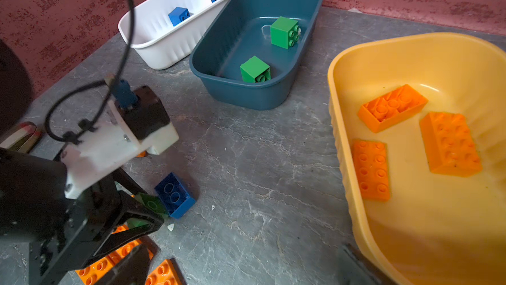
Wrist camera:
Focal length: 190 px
Prompt: Along the approach direction, how far must the gripper still advance to reach the orange plastic brick at <400, 104>? [cm]
Response: ~16.7 centimeters.

Prompt: How far must the end effector move forward until its tips are level with the shallow yellow plastic tub at <437, 237>? [cm]
Response: ~6.4 centimeters.

Prompt: From the hand camera, give the orange plastic brick at <400, 104>'s vertical offset from the gripper centerline. [cm]
Response: Up: 2.4 centimeters.

